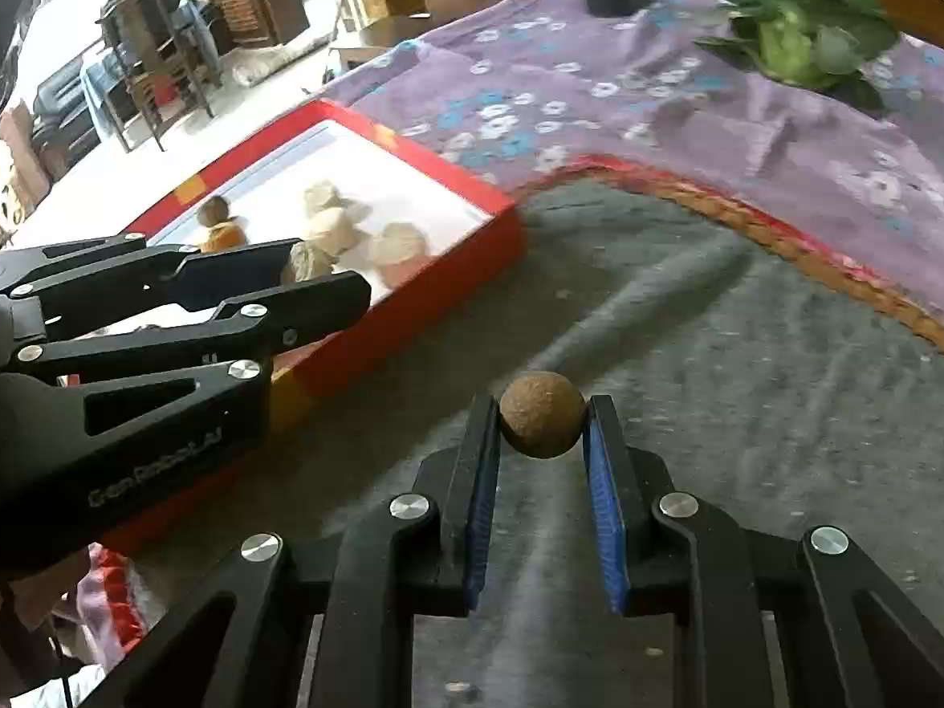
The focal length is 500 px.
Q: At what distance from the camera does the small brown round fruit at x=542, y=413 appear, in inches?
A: 4.3in
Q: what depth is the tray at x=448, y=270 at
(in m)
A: 0.211m
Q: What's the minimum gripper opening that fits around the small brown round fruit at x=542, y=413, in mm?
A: 20mm
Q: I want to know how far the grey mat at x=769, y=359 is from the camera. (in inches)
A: 7.4in
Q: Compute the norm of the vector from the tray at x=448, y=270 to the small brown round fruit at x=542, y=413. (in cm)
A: 11.5cm
